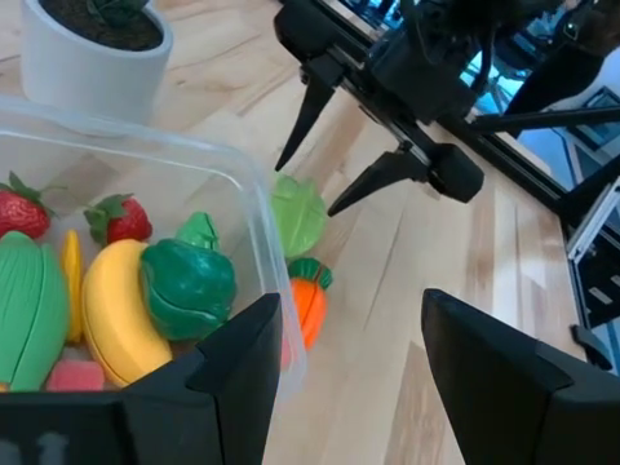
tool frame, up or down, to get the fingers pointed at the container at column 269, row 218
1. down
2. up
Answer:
1
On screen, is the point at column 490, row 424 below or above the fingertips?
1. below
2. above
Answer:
1
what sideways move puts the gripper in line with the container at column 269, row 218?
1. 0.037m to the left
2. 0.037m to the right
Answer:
1
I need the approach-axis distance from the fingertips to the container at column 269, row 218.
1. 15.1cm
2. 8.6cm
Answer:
1
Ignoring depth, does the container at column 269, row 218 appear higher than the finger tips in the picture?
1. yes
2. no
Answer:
1
